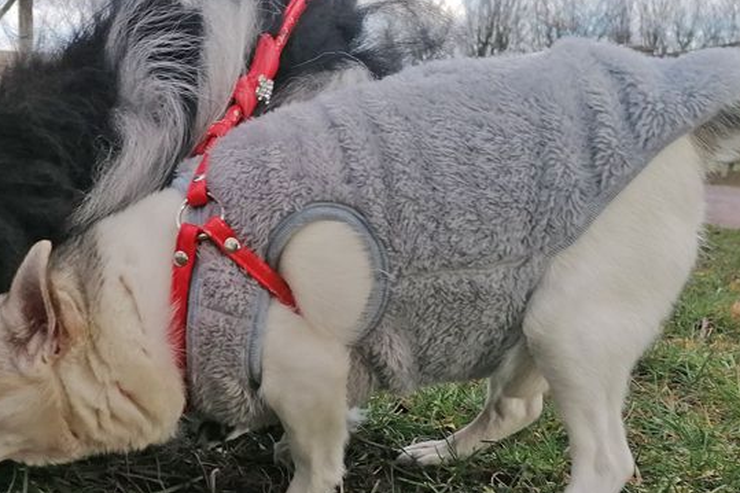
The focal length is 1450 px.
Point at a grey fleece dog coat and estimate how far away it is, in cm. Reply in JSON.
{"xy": [438, 199], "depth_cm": 72.6}
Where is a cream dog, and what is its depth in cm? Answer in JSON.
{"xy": [383, 275], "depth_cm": 72.7}
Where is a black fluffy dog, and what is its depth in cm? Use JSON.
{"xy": [52, 144], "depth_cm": 74.1}
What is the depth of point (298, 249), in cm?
71.9
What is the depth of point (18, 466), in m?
0.759
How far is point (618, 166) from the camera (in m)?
0.735
